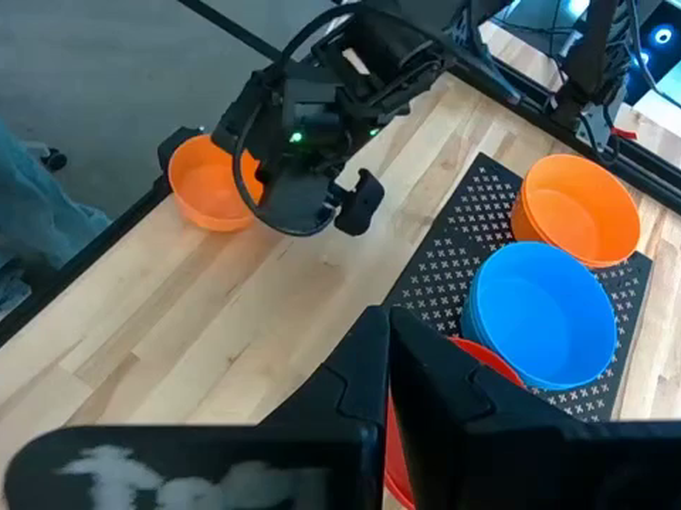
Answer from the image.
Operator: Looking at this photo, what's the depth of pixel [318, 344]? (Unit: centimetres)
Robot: 50.6cm.
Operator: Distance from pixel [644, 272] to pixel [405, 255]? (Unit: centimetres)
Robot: 26.1cm.
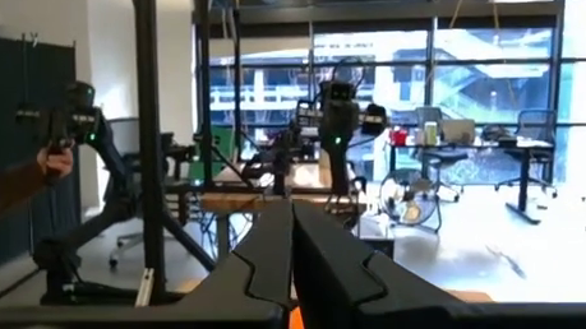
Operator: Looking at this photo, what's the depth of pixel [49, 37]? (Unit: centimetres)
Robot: 359.0cm.
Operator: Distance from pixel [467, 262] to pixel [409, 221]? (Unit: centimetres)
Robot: 97.5cm.
